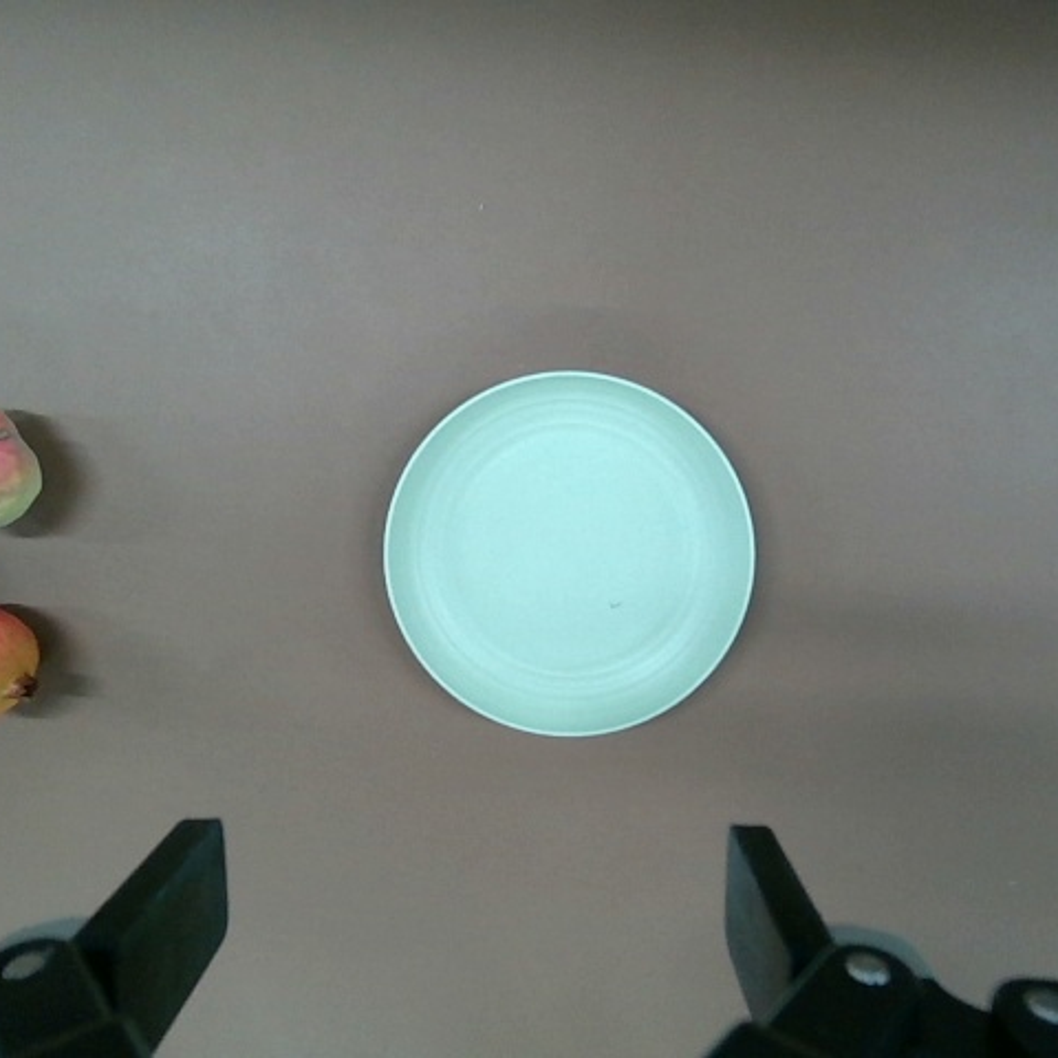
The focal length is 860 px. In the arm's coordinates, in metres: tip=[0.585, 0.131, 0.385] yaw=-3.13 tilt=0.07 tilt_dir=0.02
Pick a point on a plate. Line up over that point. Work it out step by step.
Plate: pixel (571, 541)
Spot straight below the gripper: (559, 555)
Gap right in the image ≈ 0.008 m
Gap up in the image ≈ 0.009 m
Image right, in the arm's axes = (cos(yaw), sin(yaw)) = (cos(-3.13), sin(-3.13)) = (-1.000, -0.012)
Image up, in the arm's axes = (-sin(yaw), cos(yaw)) = (0.012, -1.000)
Move = gap right × image right + gap up × image up = 0.008 × (-1.000, -0.012) + 0.009 × (0.012, -1.000) = (-0.008, -0.009) m
Goal = tip + move = (0.585, 0.131) + (-0.008, -0.009) = (0.577, 0.122) m
Length of the move = √((-0.008)² + (-0.009)²) = 0.012 m
Lined up before moving (within 0.02 m)? 0.012 < 0.02, so yes
